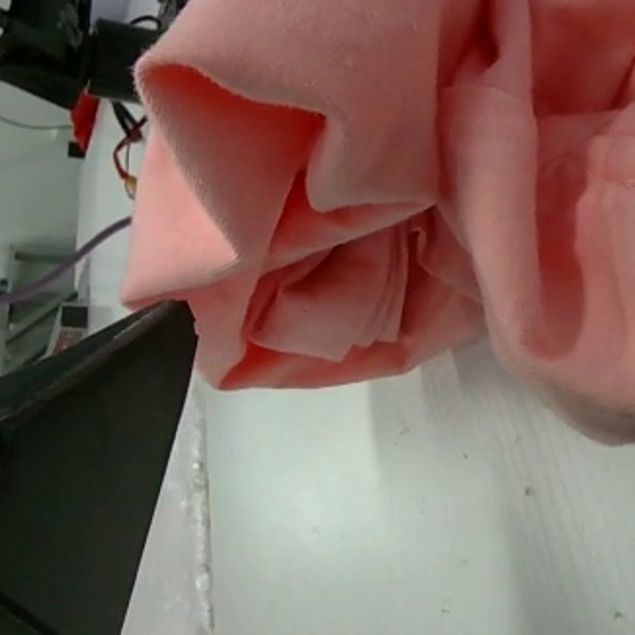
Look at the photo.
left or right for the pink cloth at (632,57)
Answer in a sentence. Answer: I'm going with right.
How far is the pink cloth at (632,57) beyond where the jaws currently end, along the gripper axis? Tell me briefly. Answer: Still 0.9 in.
